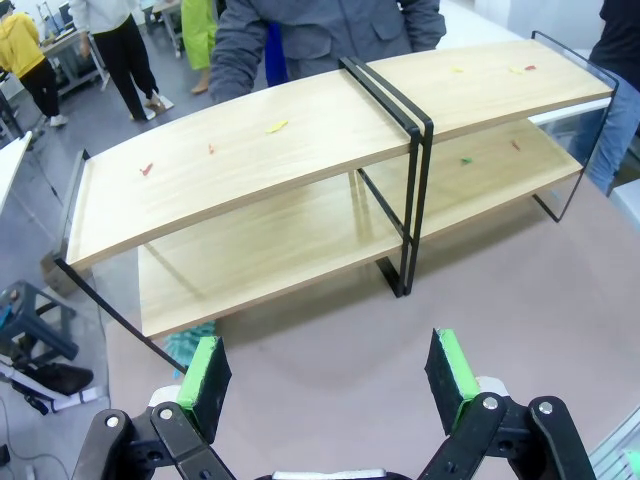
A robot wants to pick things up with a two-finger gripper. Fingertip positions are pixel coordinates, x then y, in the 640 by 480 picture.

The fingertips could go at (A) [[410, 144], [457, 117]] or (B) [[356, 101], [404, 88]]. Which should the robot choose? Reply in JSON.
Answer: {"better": "B", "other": "off_balance"}

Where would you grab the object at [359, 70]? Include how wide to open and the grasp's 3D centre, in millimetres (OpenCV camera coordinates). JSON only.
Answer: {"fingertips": [[354, 95], [411, 96]], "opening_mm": 70, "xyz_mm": [76, -183, 414]}

